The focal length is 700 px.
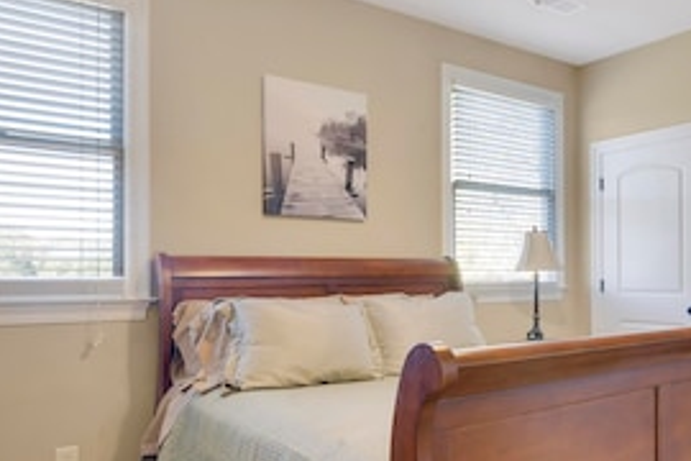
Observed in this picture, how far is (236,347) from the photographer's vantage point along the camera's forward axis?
303cm

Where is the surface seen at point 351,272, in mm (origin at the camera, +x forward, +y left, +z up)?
(3773, -62, -237)

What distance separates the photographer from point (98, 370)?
329 cm

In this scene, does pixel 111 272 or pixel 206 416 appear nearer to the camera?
pixel 206 416

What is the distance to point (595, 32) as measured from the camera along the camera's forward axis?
4300 millimetres

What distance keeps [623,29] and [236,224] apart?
257 cm

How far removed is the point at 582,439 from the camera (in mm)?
1518

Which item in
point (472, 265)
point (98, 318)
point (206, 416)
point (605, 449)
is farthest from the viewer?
point (472, 265)

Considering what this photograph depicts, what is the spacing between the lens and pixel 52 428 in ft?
10.5

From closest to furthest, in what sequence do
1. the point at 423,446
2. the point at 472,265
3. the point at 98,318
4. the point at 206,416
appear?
the point at 423,446 < the point at 206,416 < the point at 98,318 < the point at 472,265

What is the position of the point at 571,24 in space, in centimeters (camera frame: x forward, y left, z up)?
(421, -138, 122)

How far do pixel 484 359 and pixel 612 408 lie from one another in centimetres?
52

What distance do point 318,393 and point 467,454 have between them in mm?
1413

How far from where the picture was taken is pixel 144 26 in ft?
11.6

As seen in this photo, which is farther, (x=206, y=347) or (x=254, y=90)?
(x=254, y=90)

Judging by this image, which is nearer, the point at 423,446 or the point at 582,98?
the point at 423,446

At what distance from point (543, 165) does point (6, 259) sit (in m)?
3.19

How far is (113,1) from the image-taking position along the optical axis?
11.5 ft

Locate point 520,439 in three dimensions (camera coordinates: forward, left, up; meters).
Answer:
(1.42, -0.38, -0.45)

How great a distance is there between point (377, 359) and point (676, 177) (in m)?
2.32

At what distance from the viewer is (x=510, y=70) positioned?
4.64m

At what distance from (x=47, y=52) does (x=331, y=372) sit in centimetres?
176

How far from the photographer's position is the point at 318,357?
9.76ft
